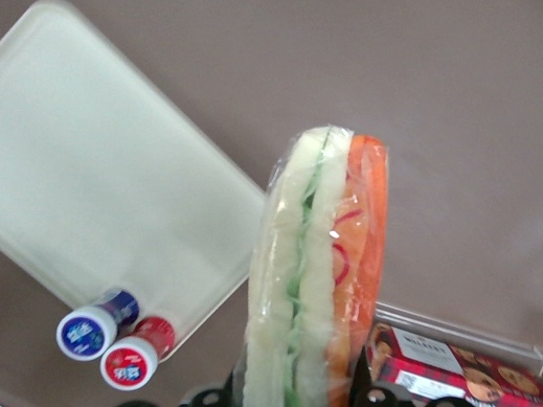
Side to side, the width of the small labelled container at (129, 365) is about 49 mm.
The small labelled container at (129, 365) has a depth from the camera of 430 mm.
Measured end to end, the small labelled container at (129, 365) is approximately 94 mm.
